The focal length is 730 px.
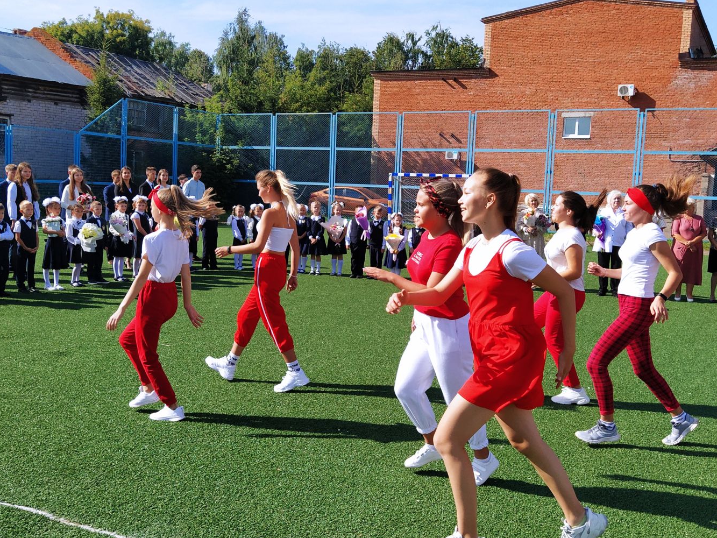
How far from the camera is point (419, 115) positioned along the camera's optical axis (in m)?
28.6

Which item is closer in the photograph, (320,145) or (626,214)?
(626,214)

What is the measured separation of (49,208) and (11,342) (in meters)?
4.81

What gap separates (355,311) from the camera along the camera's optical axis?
35.7 feet

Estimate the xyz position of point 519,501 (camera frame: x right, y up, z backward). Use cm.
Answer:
(94, -136, -430)

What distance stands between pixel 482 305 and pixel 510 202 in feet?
1.68

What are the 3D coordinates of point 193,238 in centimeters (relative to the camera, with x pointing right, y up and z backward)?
(-333, 62, -1463)

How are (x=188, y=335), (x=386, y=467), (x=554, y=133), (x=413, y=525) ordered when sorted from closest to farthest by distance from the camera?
(x=413, y=525)
(x=386, y=467)
(x=188, y=335)
(x=554, y=133)

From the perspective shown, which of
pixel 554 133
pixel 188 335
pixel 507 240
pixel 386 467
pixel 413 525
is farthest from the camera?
pixel 554 133

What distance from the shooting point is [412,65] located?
223 feet

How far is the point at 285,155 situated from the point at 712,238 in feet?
54.5

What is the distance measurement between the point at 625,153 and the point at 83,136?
16.8 metres

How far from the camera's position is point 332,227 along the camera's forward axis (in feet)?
51.1

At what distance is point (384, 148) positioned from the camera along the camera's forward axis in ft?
85.0

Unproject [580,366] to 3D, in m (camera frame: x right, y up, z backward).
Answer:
(2.37, -1.04, -7.82)

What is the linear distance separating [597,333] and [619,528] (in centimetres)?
606

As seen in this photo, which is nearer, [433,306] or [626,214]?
[433,306]

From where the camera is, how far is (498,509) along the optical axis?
4179mm

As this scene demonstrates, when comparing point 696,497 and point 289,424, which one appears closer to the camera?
point 696,497

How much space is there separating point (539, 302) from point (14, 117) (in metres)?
27.5

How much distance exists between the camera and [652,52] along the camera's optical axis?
2904 centimetres

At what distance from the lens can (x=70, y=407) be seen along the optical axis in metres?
5.70

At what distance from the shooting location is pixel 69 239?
1221 cm
